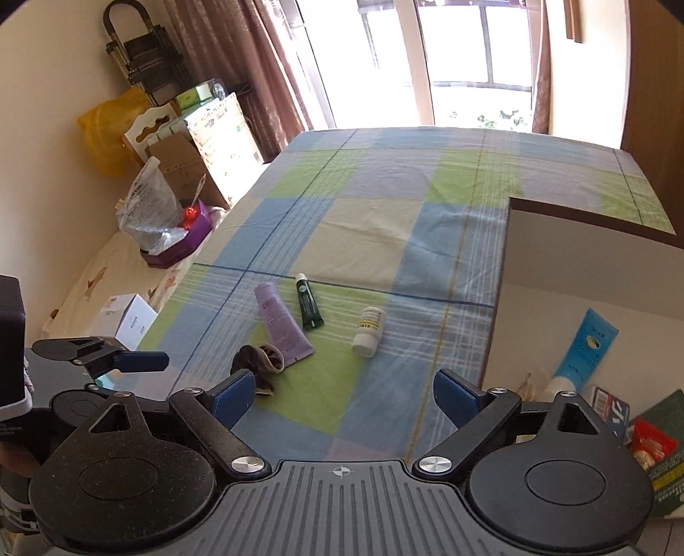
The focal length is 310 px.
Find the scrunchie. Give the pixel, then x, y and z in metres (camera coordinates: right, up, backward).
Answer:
[257, 362], at (-0.085, -0.066, -0.312)

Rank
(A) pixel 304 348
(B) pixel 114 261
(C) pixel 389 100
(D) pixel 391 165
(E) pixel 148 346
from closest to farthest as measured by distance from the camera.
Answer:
(A) pixel 304 348, (E) pixel 148 346, (D) pixel 391 165, (B) pixel 114 261, (C) pixel 389 100

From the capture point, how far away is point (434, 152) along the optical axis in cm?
54.1

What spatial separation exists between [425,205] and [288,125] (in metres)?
1.36

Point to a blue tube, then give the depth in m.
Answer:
(586, 347), 0.238 m

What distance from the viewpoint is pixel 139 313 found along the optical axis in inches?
26.65

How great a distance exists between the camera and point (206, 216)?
42.83 inches

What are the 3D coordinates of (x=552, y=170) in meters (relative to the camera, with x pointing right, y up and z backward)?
(0.370, 0.220, -0.437)

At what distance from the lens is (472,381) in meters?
0.28

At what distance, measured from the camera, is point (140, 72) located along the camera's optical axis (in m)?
1.17

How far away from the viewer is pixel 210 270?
1.590ft

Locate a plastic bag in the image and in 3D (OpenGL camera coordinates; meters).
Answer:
(150,210), at (-0.729, 0.330, -1.036)

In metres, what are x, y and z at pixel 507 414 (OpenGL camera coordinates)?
(0.046, -0.032, -0.075)

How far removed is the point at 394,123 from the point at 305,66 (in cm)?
62.7

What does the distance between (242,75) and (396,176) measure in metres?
1.53

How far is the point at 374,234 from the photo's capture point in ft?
1.44

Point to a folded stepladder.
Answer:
(137, 56)

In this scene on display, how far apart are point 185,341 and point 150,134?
1.22 m

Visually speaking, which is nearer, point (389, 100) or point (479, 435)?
point (479, 435)

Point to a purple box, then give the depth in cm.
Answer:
[180,244], 100.4 cm

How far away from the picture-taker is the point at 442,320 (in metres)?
0.33

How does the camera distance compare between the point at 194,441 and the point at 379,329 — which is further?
the point at 379,329
